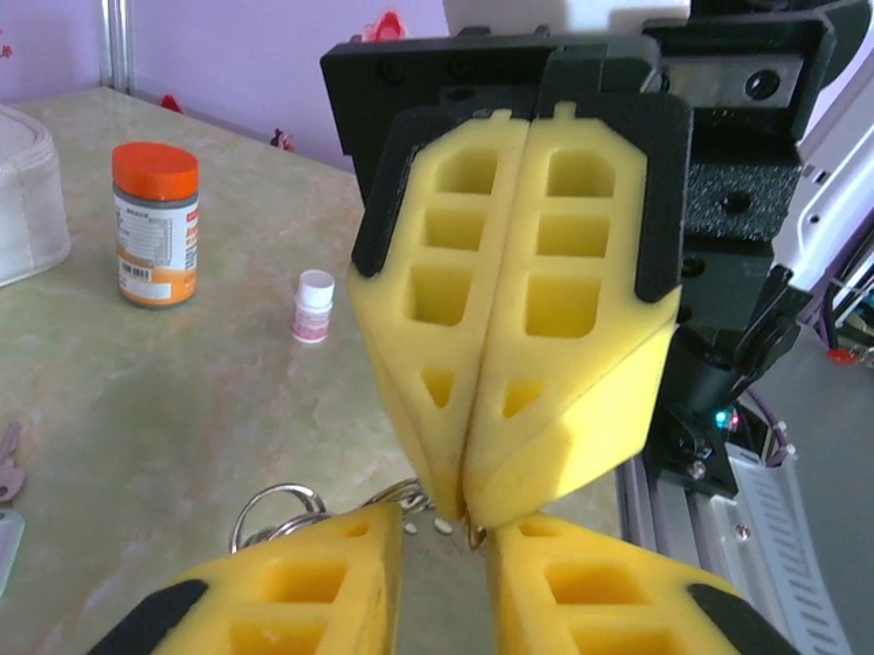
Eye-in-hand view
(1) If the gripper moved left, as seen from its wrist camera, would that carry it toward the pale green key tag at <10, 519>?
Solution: yes
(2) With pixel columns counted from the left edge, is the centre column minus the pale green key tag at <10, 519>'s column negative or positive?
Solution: positive
